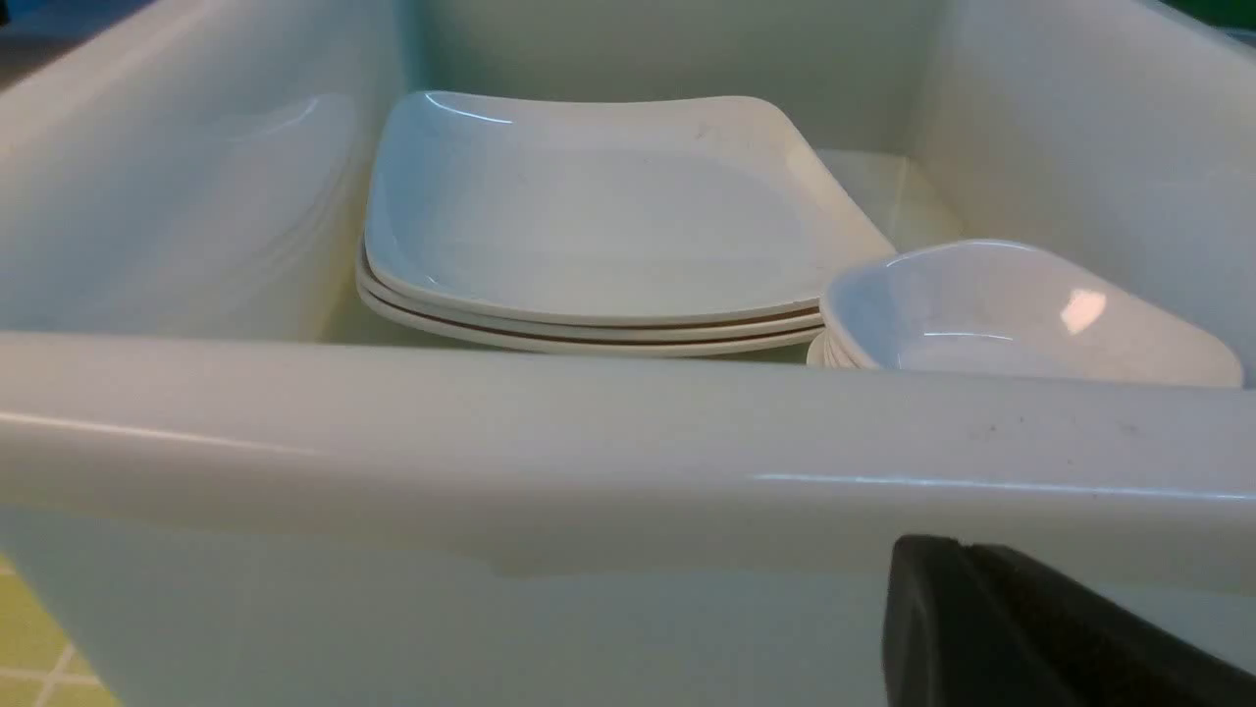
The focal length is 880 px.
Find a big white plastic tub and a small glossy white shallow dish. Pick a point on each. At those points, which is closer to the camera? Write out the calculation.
Big white plastic tub: at (368, 523), depth: about 12.5 cm
Small glossy white shallow dish: at (586, 214), depth: about 45.1 cm
Comparison: 12.5 < 45.1
Closer: big white plastic tub
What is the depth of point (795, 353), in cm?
37.7
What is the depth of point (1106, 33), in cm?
38.5
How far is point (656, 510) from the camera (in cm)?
12.2
